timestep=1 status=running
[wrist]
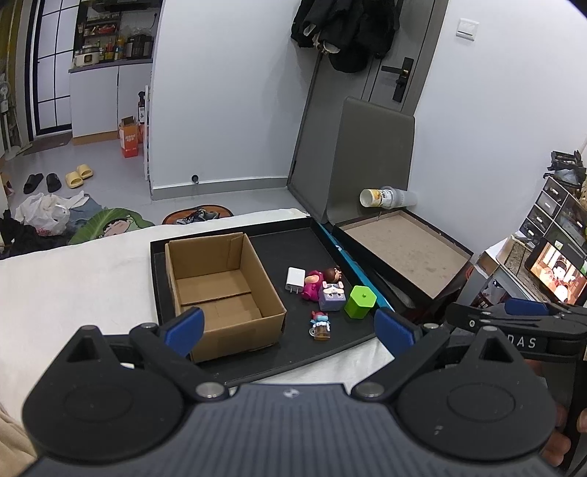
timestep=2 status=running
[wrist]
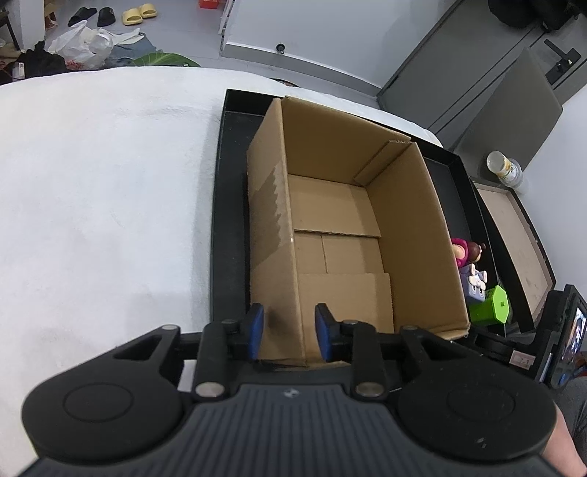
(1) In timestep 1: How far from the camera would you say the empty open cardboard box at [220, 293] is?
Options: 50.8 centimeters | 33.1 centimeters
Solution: 50.8 centimeters
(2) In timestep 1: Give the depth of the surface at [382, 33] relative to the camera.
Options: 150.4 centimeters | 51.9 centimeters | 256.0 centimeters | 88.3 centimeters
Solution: 88.3 centimeters
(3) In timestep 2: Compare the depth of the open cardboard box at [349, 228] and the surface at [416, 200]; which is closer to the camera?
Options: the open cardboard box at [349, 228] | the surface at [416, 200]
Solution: the surface at [416, 200]
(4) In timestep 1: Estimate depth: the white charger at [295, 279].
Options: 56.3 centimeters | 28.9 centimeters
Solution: 56.3 centimeters
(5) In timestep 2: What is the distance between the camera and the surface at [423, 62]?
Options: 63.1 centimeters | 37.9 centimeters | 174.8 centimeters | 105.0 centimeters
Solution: 105.0 centimeters
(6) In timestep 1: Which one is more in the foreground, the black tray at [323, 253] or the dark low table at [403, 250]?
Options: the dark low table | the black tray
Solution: the black tray
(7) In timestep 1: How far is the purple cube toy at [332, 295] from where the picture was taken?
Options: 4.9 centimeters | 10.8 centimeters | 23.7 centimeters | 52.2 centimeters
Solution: 52.2 centimeters
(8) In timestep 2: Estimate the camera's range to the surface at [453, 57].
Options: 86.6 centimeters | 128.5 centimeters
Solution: 86.6 centimeters
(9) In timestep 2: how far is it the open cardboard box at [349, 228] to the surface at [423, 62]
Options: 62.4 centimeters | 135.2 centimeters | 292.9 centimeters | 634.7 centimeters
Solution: 135.2 centimeters
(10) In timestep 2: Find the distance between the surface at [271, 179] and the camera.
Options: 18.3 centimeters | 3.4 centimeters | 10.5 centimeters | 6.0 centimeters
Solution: 18.3 centimeters
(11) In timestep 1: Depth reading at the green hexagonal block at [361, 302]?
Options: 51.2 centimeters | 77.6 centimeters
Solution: 51.2 centimeters
